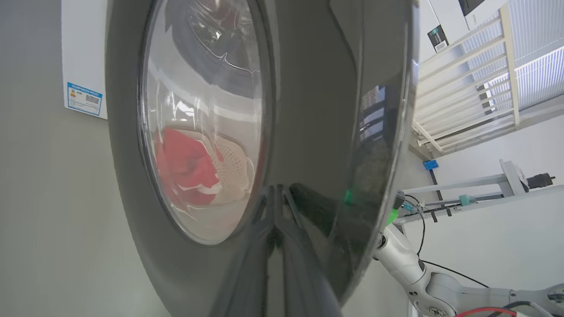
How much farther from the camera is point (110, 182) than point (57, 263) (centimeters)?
~11.1 centimeters
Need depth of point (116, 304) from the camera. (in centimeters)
~43.5 centimeters
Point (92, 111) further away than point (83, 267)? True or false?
True
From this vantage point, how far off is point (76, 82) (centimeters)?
~42.8 centimeters
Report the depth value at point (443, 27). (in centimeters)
~40.0 centimeters
